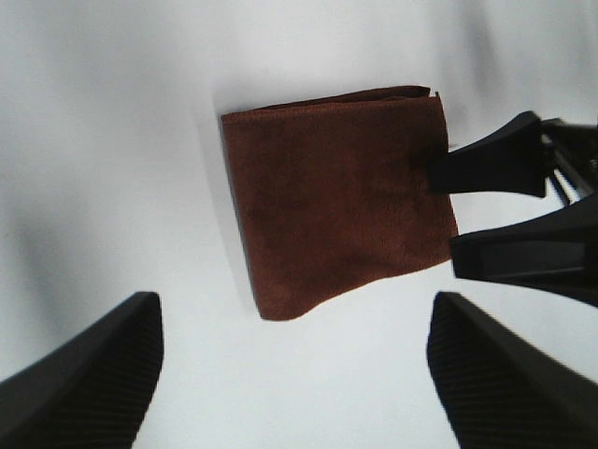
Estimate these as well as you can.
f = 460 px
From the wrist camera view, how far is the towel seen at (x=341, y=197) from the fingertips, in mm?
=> That's about 187 mm.
